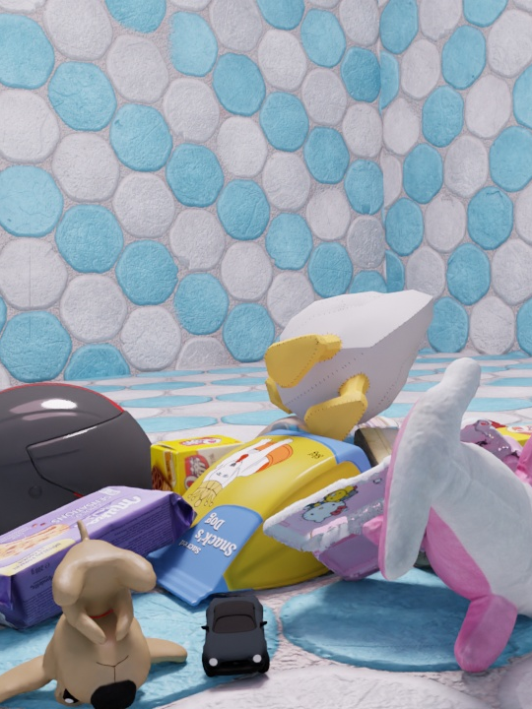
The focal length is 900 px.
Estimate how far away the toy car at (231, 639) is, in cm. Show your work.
Edges: (235, 592), (235, 675)
Actual size ≈ 6.0 cm
Size in the image = 675 − 592 = 83 px
Depth = focal length × actual size ÷ size in the image = 900 × 6.0 ÷ 83 = 65.1 cm
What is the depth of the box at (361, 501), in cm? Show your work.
Edges: (298, 550), (511, 437)
Actual size ≈ 19.4 cm
Size in the image = √((511 − 298)² + (550 − 437)²) = 241 px
Depth = focal length × actual size ÷ size in the image = 900 × 19.4 ÷ 241 = 72.4 cm
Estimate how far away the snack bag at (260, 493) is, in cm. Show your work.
Edges: (159, 586), (364, 453)
Actual size ≈ 22.8 cm
Size in the image = √((364 − 159)² + (586 − 453)²) = 244 px
Depth = focal length × actual size ÷ size in the image = 900 × 22.8 ÷ 244 = 84.1 cm
